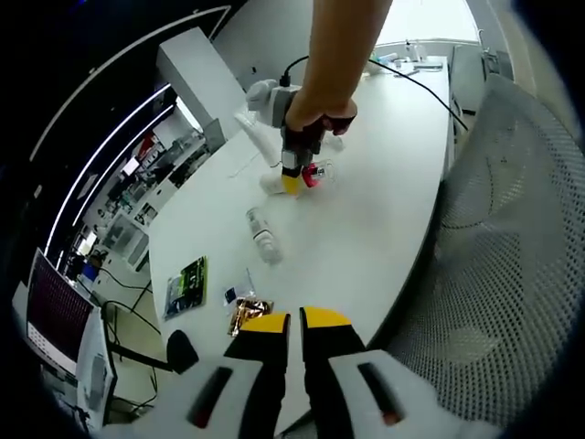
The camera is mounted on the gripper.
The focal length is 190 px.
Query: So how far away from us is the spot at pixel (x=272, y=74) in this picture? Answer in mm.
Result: It's 2642 mm away.
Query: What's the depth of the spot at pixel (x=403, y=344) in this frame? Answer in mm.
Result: Looks like 140 mm.
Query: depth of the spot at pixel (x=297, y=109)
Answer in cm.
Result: Estimated at 22 cm.
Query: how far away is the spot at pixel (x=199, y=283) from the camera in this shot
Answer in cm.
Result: It's 34 cm away.
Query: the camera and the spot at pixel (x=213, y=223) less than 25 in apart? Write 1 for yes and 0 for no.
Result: 1
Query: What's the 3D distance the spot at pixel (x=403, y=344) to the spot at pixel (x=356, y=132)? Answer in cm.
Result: The distance is about 47 cm.
